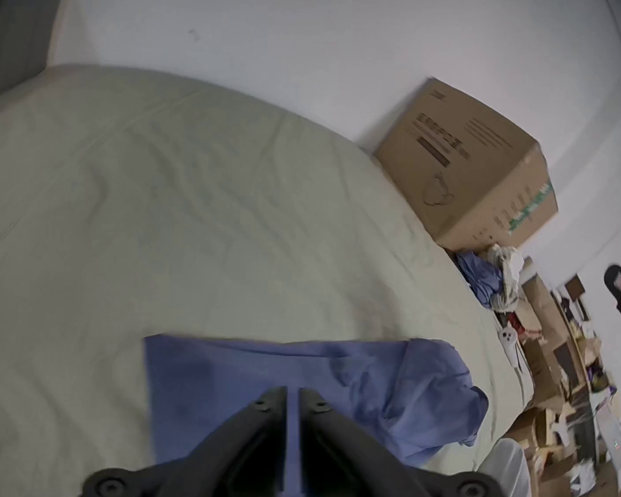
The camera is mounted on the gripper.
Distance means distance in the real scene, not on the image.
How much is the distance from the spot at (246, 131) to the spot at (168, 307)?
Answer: They're about 49.1 centimetres apart.
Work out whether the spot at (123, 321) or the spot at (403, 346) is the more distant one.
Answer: That would be the spot at (403, 346).
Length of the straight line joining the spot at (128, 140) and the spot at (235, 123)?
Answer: Around 29.2 centimetres.
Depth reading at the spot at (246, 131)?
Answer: 55.4 centimetres, roughly.
